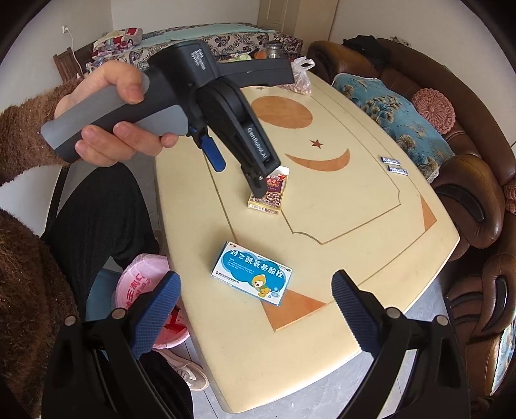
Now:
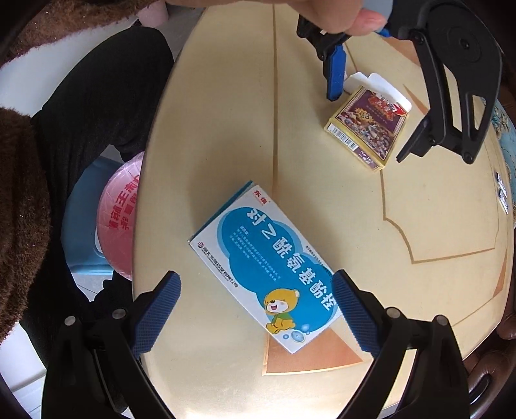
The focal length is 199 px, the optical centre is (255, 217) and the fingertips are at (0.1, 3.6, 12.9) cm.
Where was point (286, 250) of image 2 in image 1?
[251, 260]
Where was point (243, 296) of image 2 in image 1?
[242, 285]
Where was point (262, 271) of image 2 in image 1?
[246, 272]
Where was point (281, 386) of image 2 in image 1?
[288, 335]
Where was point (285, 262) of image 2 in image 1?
[252, 265]
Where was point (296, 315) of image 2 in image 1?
[268, 285]
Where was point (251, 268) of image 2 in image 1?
[241, 272]
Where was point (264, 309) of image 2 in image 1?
[254, 287]
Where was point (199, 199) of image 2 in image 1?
[206, 257]
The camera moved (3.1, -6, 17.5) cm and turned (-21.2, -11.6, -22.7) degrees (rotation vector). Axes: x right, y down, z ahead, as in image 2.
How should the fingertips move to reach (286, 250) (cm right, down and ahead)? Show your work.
In image 1: (251, 260)
Lens distortion: small
With the camera's turn undone = (251, 260) rotated by (21.2, 11.6, 22.7) degrees = (289, 190)
Parallax in y = 190 − 250 = -60 px
Pixels from centre = 190 − 217 = -27 px
Depth = (focal length × move down − pixels from centre × move ahead) ÷ parallax = (199 × (-6) − (-27) × 17.5) ÷ (-60) = (-1194 − (-472.5)) ÷ (-60) = -721.5 ÷ (-60) = 12.0 cm
Right of the camera = (x − centre x) × depth ÷ focal length = (286 − 255) × 12.0 ÷ 199 = 1.9 cm
Down from the camera = (y − centre y) × depth ÷ focal length = (250 − 217) × 12.0 ÷ 199 = 2.0 cm
From the fingertips = (right, down, depth) − fingertips = (1.9, 2.0, 12.0) − (0.1, 3.6, 12.9) = (1.8, -1.6, -0.9) cm
Between the fingers? no
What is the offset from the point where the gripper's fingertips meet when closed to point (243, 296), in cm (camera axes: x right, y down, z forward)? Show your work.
In image 1: (242, 285)
Lens distortion: small
With the camera's turn undone = (242, 285) rotated by (21.2, 11.6, 22.7) degrees = (272, 209)
Parallax in y = 209 − 296 = -87 px
Pixels from centre = 209 − 217 = -8 px
Depth = (focal length × move down − pixels from centre × move ahead) ÷ parallax = (199 × (-6) − (-8) × 17.5) ÷ (-87) = (-1194 − (-140)) ÷ (-87) = -1054 ÷ (-87) = 12.1 cm
Right of the camera ≈ -0.8 cm
Down from the camera ≈ 5.1 cm
From the fingertips = (right, down, depth) − fingertips = (-0.8, 5.1, 12.1) − (0.1, 3.6, 12.9) = (-0.9, 1.5, -0.8) cm
Between the fingers? maybe
